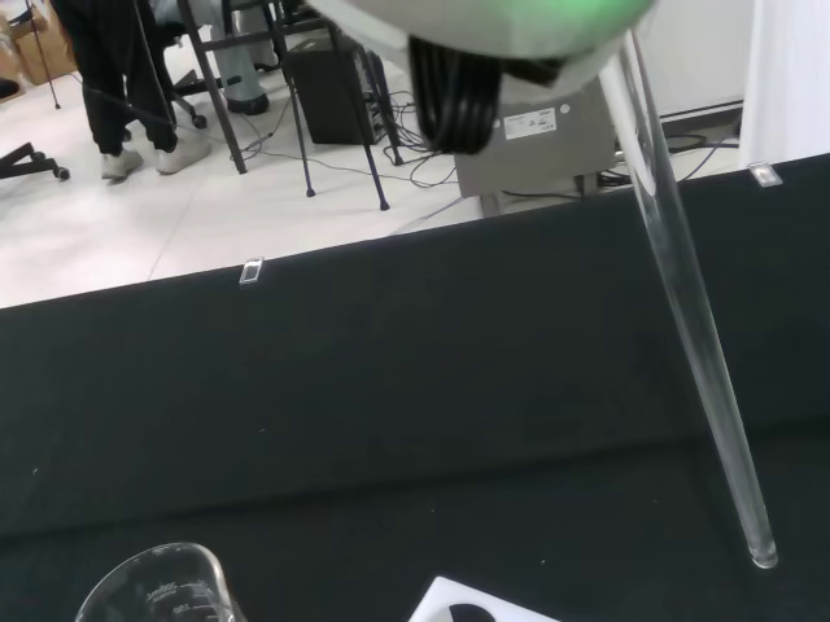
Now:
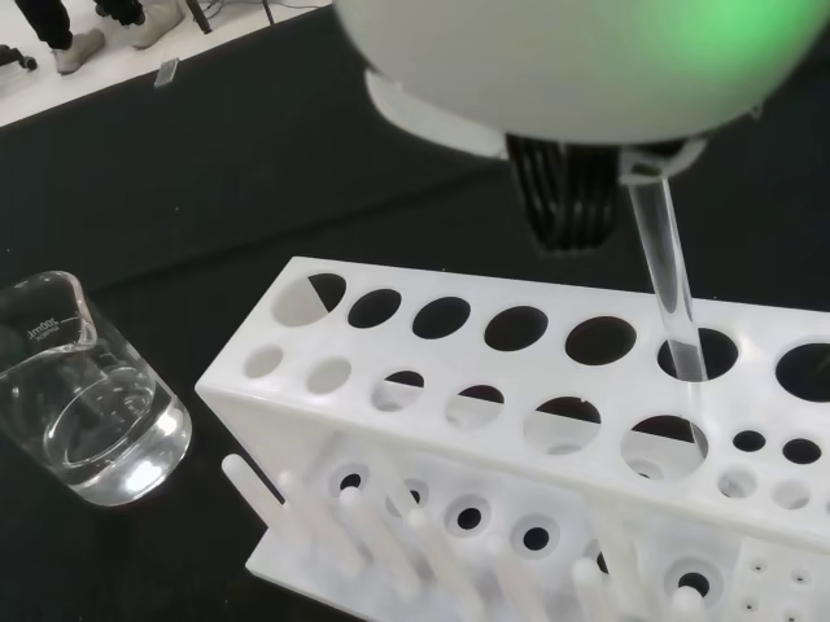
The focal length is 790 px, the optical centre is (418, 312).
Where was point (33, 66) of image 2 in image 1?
[65, 177]
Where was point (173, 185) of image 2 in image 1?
[258, 401]
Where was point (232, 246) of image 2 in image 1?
[321, 487]
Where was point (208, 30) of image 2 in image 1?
[243, 170]
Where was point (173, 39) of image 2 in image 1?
[207, 173]
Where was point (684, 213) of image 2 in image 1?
[784, 548]
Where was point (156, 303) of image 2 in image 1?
[242, 540]
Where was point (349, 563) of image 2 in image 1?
out of view
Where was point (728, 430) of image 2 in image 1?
out of view
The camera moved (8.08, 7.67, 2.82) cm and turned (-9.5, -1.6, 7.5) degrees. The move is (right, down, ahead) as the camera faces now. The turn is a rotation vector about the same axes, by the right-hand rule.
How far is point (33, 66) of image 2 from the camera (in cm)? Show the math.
Match in image 1: (65, 177)
Lens distortion: small
With the camera's turn undone = (65, 177) rotated by (9.5, 1.6, -7.5) degrees = (55, 88)
Disparity in x = 55 - 33 = 22 px
Pixels from centre = 55 - 418 = -363 px
Depth = (focal length × move right - pixels from centre × move ahead) / disparity = (790 × 8.08 - (-363) × 2.82) / 22 = (6383.2 - (-1023.66)) / 22 = 7406.86 / 22 = 336.7 cm
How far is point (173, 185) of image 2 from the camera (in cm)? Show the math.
Match in image 1: (258, 401)
Lens distortion: small
With the camera's turn undone = (258, 401) rotated by (9.5, 1.6, -7.5) degrees = (286, 288)
Disparity in x = 286 - 173 = 113 px
Pixels from centre = 286 - 418 = -132 px
Depth = (focal length × move right - pixels from centre × move ahead) / disparity = (790 × 8.08 - (-132) × 2.82) / 113 = (6383.2 - (-372.24)) / 113 = 6755.44 / 113 = 59.8 cm
